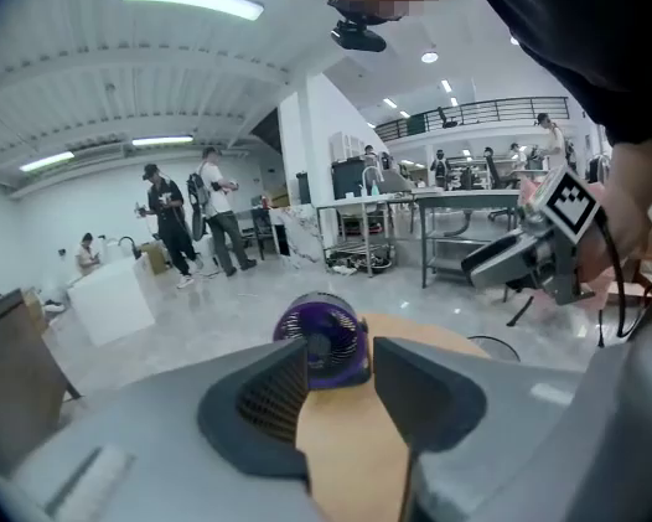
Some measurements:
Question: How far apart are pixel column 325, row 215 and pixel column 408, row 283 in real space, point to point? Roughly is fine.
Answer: about 1.3 m

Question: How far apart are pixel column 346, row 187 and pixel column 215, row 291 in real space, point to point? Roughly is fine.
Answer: about 1.9 m

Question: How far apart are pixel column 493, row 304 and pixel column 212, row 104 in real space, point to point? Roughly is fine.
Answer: about 4.6 m

